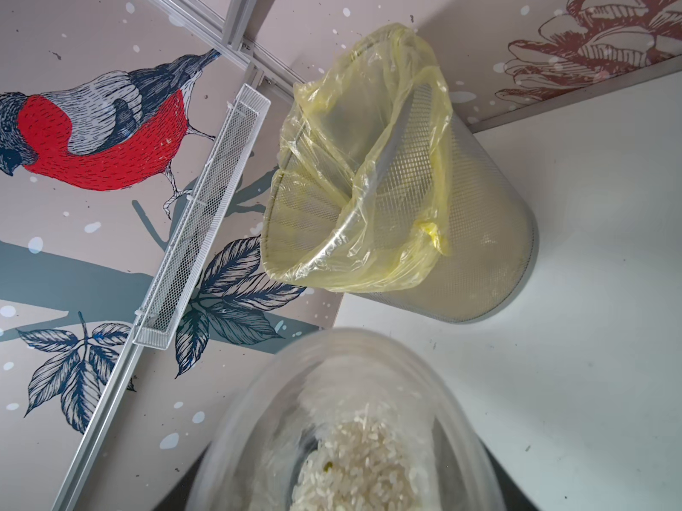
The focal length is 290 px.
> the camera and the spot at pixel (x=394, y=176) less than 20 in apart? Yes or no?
yes
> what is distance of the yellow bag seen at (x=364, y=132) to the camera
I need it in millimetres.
393 mm
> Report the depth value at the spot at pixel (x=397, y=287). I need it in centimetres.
26.9 cm
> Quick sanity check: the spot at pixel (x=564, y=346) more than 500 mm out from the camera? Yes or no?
no
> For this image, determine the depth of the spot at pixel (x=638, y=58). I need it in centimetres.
35.0 cm
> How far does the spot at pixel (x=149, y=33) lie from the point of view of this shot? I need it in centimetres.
52.5 cm
